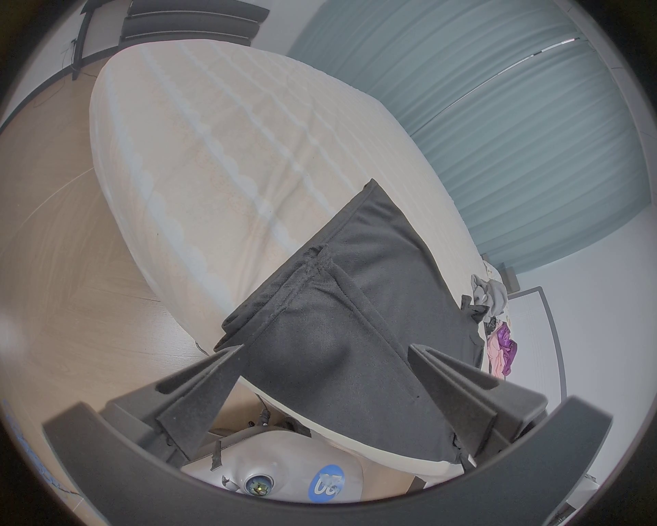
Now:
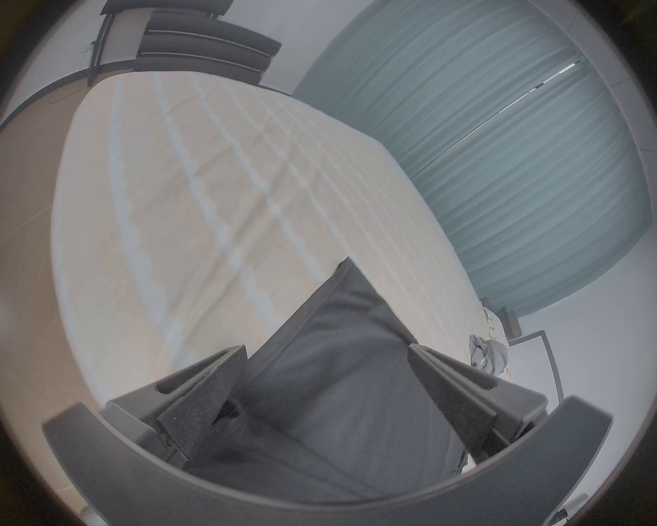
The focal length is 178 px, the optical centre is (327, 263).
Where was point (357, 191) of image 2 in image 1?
[368, 137]
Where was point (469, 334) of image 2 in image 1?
[470, 273]
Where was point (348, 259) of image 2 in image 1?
[372, 180]
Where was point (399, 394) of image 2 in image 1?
[421, 290]
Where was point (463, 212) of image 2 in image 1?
[462, 169]
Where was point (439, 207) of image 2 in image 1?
[439, 163]
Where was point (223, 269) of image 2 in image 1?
[290, 173]
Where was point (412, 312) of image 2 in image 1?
[422, 234]
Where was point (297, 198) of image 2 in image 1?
[327, 136]
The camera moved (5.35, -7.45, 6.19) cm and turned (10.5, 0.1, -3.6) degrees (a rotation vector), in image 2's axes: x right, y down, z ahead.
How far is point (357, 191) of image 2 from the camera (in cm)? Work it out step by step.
Match in image 1: (368, 137)
Lens distortion: too large to triangulate
Estimated depth ≈ 37.8 cm
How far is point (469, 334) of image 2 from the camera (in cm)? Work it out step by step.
Match in image 1: (470, 273)
Lens distortion: too large to triangulate
Estimated depth ≈ 53.9 cm
